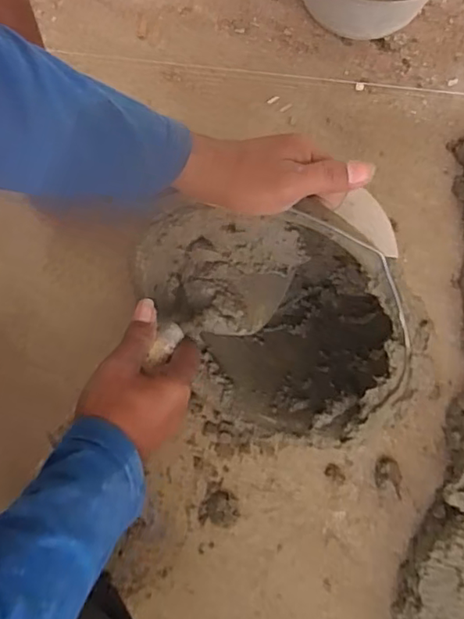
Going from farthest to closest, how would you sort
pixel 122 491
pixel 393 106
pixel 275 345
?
pixel 393 106 > pixel 275 345 > pixel 122 491

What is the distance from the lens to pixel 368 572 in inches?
24.37

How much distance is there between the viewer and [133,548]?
2.041ft

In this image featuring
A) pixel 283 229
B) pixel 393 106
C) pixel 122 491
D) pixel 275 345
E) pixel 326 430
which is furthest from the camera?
pixel 393 106

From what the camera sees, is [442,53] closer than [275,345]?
No

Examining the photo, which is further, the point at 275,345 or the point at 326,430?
the point at 275,345

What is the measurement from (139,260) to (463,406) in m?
0.354

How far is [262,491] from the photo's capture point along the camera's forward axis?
2.061 ft

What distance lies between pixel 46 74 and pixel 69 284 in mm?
383

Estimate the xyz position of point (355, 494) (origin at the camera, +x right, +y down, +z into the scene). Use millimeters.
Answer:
(121, 165, 625)

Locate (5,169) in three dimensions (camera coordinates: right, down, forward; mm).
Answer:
(-138, -87, 331)

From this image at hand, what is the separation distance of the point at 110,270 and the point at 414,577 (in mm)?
419

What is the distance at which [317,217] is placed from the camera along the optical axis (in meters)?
0.394

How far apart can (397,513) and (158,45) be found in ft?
2.049

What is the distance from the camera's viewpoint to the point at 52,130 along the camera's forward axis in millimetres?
318

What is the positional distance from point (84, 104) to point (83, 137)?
22 millimetres

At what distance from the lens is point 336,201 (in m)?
0.401

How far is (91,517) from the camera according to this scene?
40.4 cm

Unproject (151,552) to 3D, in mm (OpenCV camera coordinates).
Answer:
(-77, 213, 623)

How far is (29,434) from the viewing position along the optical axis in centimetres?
63.9

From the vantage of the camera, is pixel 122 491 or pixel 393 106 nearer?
pixel 122 491

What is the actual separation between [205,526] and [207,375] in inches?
5.73

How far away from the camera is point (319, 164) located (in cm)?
37.3
